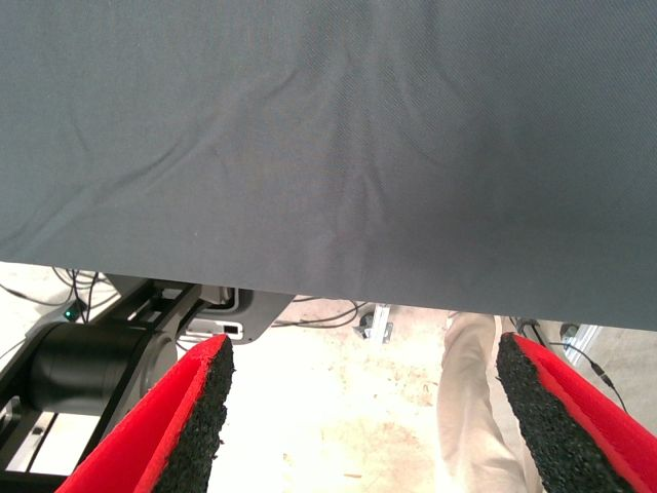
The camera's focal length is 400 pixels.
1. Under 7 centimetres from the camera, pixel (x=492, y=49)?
No.
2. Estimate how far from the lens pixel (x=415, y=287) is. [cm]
25.3 centimetres.
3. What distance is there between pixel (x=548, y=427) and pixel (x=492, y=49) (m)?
0.169 metres.
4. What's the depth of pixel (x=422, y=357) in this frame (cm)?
143.0 centimetres.
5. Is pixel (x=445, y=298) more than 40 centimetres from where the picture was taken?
No.
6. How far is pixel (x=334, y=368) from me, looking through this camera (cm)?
147.4 centimetres.
